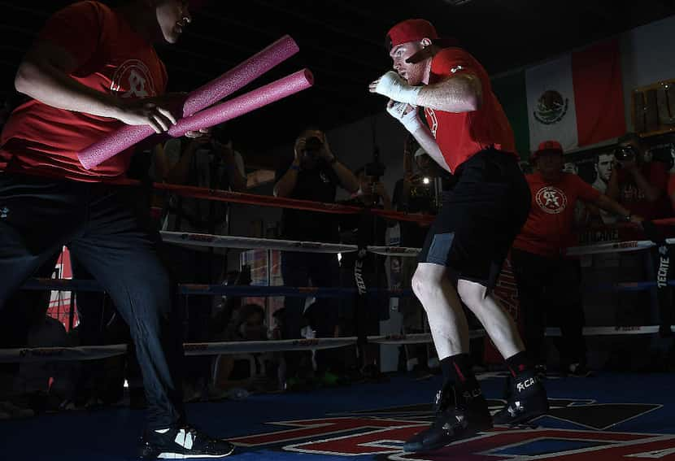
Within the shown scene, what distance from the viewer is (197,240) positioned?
3.16m

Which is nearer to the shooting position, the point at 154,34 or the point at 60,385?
the point at 154,34

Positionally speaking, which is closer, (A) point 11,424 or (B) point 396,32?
(B) point 396,32

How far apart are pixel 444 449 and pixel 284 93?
1.10 m

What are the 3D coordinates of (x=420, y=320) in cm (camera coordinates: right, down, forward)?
(70, 77, 518)

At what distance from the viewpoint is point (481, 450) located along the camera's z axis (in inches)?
65.4

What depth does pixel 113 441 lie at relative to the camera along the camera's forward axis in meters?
2.03

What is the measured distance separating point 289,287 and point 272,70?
428 centimetres

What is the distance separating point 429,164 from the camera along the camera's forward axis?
479 cm

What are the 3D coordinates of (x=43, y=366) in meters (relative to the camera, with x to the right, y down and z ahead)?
(-1.54, 0.71, 3.19)

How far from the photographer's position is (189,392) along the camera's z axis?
10.6ft

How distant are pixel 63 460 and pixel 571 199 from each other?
354 cm

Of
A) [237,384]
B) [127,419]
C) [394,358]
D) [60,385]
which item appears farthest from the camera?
[394,358]

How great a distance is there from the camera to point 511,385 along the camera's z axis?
1.94 m

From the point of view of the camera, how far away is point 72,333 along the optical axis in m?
3.43

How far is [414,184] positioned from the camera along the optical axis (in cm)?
493

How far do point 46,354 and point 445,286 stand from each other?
5.81 ft

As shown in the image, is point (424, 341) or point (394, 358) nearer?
point (424, 341)

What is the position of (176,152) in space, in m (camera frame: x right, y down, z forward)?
(-1.00, -0.49, 3.80)

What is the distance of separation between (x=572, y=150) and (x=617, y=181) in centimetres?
175

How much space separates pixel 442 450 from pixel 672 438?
0.63 meters

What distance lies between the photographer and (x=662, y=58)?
6.07 metres

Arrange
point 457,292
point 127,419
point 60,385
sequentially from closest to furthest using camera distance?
point 457,292 < point 127,419 < point 60,385
